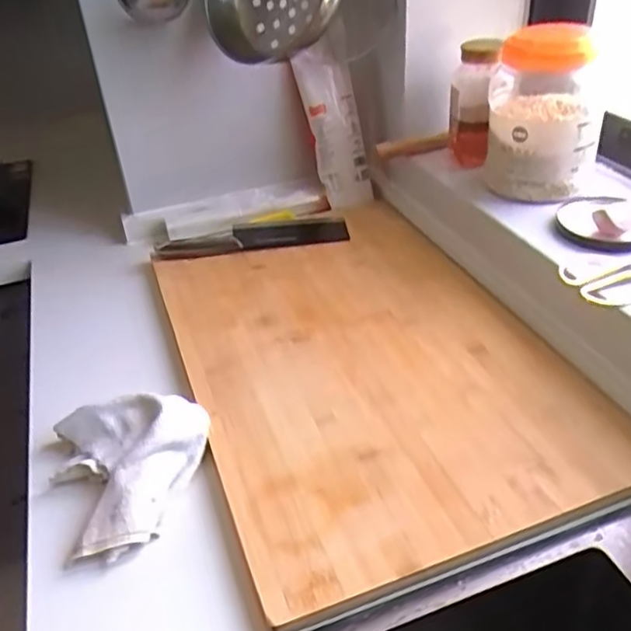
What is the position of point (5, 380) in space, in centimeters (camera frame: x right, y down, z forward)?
(-57.8, 12.1, 116.1)

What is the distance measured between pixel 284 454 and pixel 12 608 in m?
0.917

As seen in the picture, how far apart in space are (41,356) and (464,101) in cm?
85.4

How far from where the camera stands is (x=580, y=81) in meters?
0.954

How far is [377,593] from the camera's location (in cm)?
50.2

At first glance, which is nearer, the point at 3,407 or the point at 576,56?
the point at 576,56

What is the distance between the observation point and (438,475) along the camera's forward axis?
58.4 cm

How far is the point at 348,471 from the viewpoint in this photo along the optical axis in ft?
1.936

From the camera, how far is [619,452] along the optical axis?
586 mm

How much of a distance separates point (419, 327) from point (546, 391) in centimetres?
17.4

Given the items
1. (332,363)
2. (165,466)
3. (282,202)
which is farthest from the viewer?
(282,202)

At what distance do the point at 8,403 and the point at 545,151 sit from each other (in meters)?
1.038

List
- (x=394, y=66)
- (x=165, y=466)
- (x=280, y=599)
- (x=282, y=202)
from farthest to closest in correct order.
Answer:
(x=282, y=202)
(x=394, y=66)
(x=165, y=466)
(x=280, y=599)

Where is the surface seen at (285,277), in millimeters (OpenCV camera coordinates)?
(-42, -54, 874)

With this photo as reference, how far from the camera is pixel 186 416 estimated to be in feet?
2.091

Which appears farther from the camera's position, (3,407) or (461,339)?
(3,407)

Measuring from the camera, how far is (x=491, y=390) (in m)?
0.664

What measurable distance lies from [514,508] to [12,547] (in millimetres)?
1133

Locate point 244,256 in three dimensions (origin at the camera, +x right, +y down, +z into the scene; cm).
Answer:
(-10.8, -8.9, 94.1)

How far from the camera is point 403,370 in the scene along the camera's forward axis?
699mm

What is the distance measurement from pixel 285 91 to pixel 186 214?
25.6 centimetres

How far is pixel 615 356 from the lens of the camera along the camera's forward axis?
0.636 meters

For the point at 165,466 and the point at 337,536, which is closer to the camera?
the point at 337,536
